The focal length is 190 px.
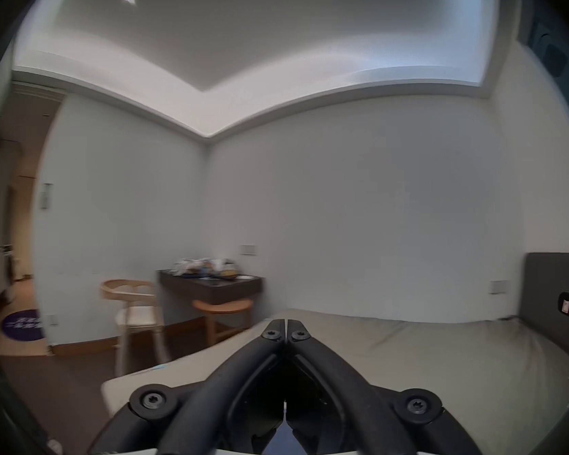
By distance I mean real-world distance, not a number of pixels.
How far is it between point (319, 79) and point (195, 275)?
2179mm

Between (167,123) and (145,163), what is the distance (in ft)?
1.800

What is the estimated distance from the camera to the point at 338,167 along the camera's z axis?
1504 mm

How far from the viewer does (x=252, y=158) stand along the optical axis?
1.953 m

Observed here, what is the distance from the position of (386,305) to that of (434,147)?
1.269 m

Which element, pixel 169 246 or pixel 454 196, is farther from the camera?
pixel 169 246

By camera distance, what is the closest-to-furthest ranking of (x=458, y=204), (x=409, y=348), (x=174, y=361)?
(x=174, y=361), (x=409, y=348), (x=458, y=204)

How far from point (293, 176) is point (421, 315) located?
5.084 feet

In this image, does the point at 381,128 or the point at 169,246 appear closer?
the point at 381,128

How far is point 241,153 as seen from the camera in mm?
2033

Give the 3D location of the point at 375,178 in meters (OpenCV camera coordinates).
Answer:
(0.692, -0.377, 1.351)

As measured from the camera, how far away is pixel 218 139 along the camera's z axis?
2215mm

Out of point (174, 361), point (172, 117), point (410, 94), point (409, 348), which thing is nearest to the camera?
point (174, 361)

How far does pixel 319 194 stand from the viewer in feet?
5.126

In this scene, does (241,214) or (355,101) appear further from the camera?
(241,214)

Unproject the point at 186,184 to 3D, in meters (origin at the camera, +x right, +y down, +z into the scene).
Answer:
(-1.155, -0.516, 2.073)

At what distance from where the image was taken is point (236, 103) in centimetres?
190.0

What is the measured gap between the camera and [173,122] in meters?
1.781

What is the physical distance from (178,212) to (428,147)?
248.8 cm

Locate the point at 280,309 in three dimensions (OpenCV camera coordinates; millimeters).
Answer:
(-42, 741, 1645)

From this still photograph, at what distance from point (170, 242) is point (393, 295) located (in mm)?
2161

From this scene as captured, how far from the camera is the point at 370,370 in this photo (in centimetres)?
64.6

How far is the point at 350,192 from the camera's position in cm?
144.0
